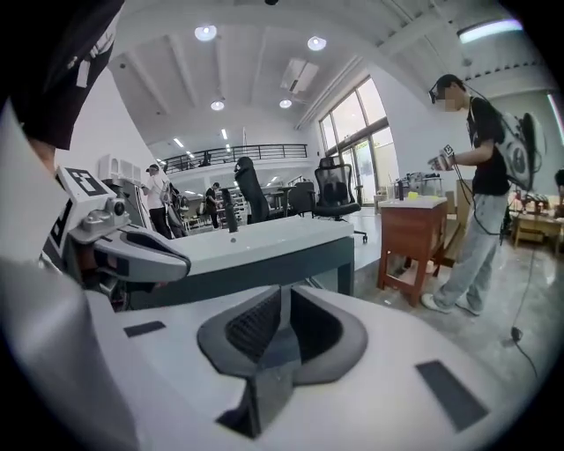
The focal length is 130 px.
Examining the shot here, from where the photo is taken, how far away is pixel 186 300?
237 millimetres

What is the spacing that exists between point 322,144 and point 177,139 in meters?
7.140

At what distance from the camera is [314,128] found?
218.58 inches

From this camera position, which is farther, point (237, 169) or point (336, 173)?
point (336, 173)

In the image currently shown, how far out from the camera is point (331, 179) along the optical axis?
1722mm

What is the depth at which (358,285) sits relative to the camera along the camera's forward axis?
100.3 cm

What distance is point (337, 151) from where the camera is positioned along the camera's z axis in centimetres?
496.9

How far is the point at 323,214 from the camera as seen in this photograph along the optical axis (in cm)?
141.6

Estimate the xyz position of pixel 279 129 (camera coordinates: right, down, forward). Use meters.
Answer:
(-0.357, -4.844, 6.155)

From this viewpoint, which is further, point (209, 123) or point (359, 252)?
point (209, 123)

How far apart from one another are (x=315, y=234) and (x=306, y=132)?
300.55 inches

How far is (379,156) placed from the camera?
3.424m

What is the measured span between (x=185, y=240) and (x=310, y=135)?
23.736 feet

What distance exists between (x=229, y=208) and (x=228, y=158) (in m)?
6.631

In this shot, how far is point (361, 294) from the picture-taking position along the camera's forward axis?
101.0cm

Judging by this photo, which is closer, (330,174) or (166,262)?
(166,262)

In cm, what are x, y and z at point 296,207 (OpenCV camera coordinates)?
(13.2, -18.1, 174.1)

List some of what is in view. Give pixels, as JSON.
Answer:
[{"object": "sink", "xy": [256, 243]}, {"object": "wooden stand", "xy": [414, 237]}, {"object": "person", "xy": [480, 194]}]
